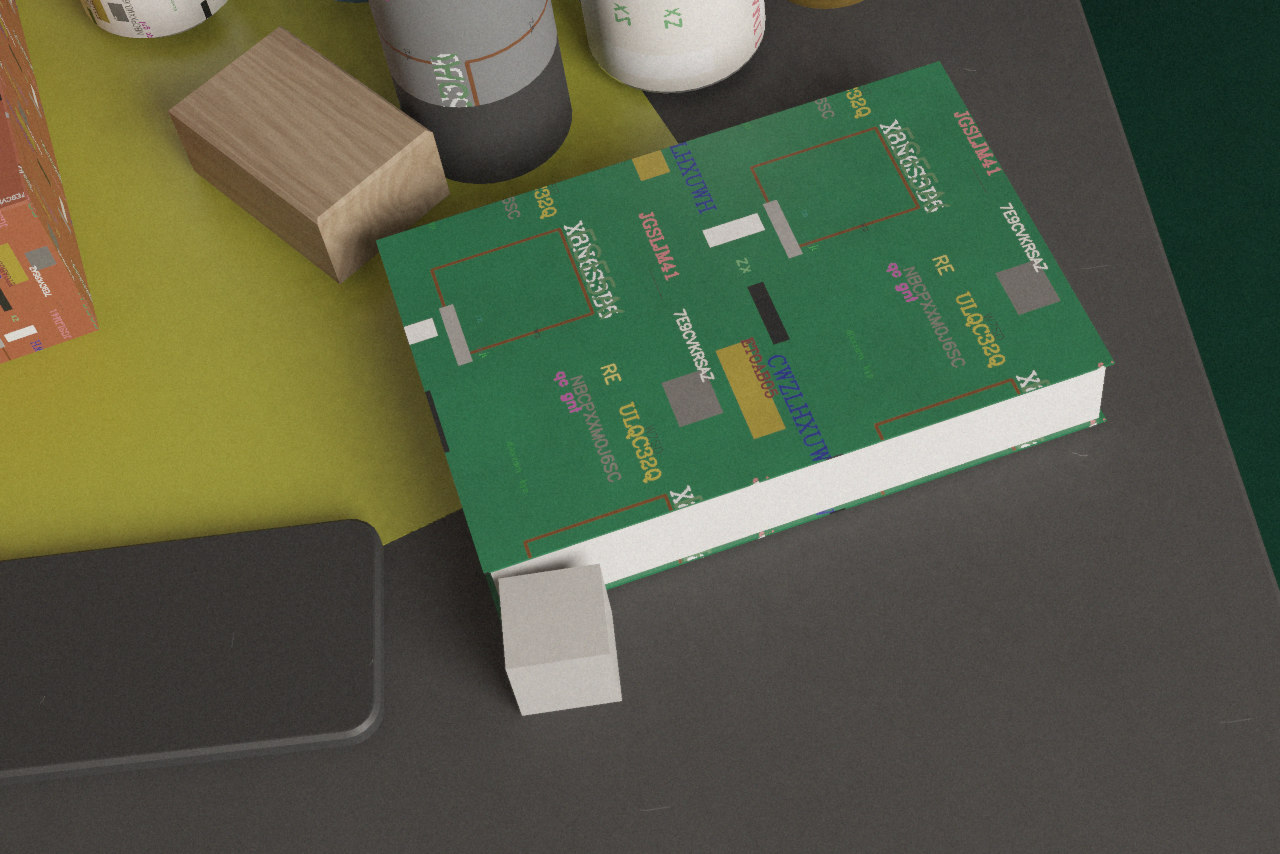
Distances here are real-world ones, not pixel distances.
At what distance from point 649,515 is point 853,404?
0.072 metres

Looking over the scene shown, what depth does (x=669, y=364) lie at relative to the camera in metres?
0.631

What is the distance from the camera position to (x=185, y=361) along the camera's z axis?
0.693m

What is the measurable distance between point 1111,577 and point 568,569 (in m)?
0.163

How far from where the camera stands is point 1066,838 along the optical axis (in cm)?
56.5

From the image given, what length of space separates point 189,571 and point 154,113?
0.209 meters

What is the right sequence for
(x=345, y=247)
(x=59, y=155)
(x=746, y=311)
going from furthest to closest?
(x=59, y=155), (x=345, y=247), (x=746, y=311)

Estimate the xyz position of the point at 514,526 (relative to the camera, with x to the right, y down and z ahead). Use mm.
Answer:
(-37, 30, 604)

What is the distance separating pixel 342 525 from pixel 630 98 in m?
0.202

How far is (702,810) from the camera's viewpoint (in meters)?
0.582

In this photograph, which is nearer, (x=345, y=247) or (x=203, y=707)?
(x=203, y=707)

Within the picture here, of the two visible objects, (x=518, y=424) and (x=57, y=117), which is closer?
(x=518, y=424)

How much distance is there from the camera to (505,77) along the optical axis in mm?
684

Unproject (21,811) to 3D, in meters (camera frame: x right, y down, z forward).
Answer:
(-0.184, 0.115, 0.605)

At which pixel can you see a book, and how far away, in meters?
(740, 334), 0.634 meters

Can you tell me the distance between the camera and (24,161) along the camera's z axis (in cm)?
66.9

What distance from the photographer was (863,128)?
2.219ft

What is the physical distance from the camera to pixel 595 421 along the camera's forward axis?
62.2cm
